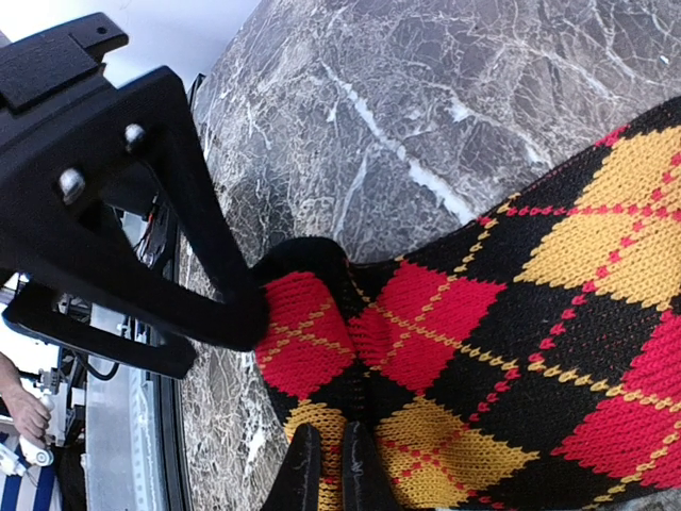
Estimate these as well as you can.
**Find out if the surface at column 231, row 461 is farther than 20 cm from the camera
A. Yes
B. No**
B. No

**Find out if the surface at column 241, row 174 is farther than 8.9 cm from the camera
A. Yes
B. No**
A. Yes

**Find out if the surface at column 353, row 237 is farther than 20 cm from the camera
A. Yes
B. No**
B. No

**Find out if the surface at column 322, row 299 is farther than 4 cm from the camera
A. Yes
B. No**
A. Yes

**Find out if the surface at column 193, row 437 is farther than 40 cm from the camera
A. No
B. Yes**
A. No

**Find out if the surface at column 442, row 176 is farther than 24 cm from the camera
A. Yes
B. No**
B. No

